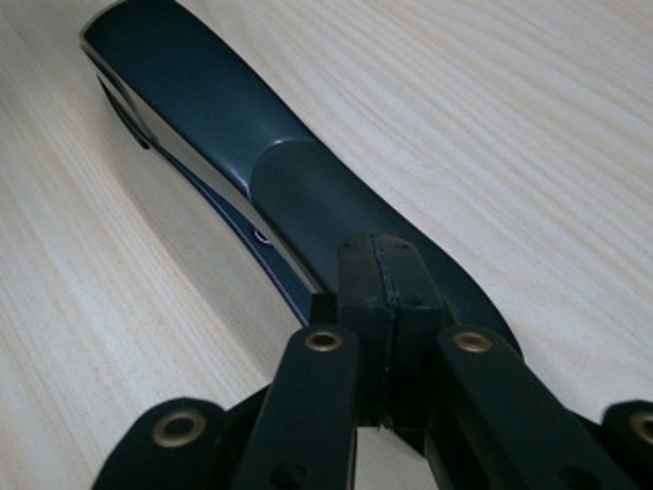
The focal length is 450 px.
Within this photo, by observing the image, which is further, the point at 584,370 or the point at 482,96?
the point at 482,96

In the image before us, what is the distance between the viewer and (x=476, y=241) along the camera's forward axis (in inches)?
7.63

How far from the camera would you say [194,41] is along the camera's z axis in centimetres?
17.4

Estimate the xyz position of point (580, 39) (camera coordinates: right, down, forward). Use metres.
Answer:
(0.135, -0.109, 0.231)

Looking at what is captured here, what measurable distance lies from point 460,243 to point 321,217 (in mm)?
81

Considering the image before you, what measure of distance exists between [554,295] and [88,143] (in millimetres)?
235

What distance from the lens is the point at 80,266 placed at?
0.204 meters

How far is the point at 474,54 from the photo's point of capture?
9.19 inches

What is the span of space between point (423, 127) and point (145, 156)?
14.0 centimetres

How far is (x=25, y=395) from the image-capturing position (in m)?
0.185

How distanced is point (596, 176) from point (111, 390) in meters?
0.232

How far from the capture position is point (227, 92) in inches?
6.49

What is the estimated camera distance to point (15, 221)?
21.6cm

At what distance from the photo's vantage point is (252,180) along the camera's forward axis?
155 mm

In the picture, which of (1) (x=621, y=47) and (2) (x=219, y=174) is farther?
(1) (x=621, y=47)

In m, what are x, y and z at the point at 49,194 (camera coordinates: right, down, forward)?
(-0.137, -0.025, 0.221)
